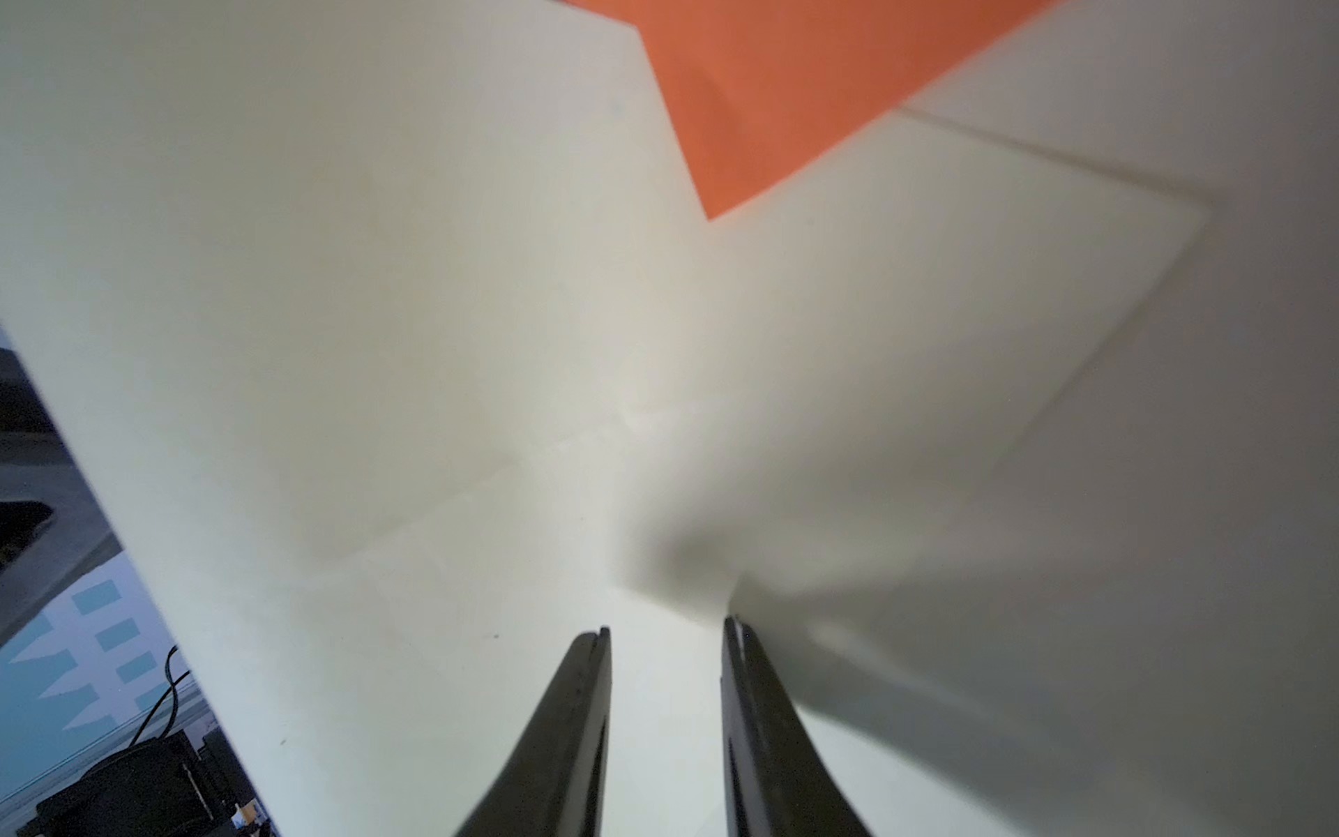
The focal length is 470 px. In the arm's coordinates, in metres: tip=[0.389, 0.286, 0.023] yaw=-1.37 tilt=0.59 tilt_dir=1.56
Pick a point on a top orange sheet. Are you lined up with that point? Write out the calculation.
Top orange sheet: pixel (774, 74)
Where the gripper would land: (692, 632)
Offset right in the image ≈ 0.012 m
Offset up in the image ≈ 0.098 m
Image right, in the arm's axes = (cos(yaw), sin(yaw)) = (cos(-1.37), sin(-1.37)) = (0.199, -0.980)
Image up, in the arm's axes = (-sin(yaw), cos(yaw)) = (0.980, 0.199)
Move = offset right × image right + offset up × image up = 0.012 × (0.199, -0.980) + 0.098 × (0.980, 0.199) = (0.098, 0.008) m
Goal = tip + move = (0.389, 0.286) + (0.098, 0.008) = (0.487, 0.294) m
Distance to move = √(0.098² + 0.008²) = 0.098 m
Lined up (within 0.02 m)? 0.098 ≥ 0.02, so no
